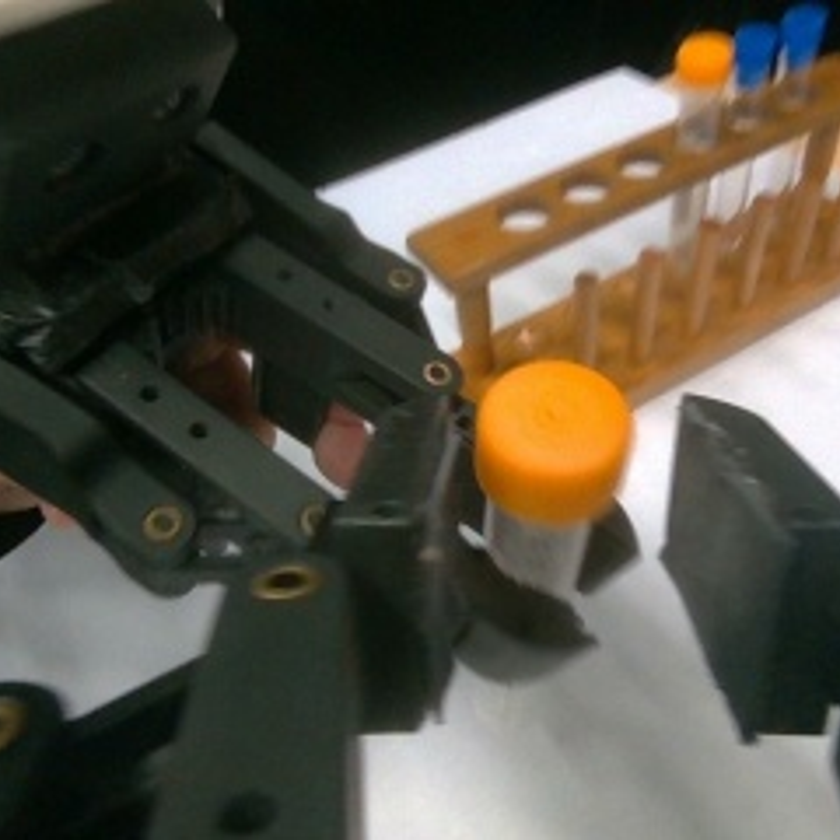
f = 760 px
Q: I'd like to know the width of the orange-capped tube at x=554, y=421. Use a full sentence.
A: The orange-capped tube at x=554, y=421 measures 20 millimetres across.
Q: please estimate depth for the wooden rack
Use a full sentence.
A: Along the camera's viewing axis, the wooden rack is 313 millimetres out.
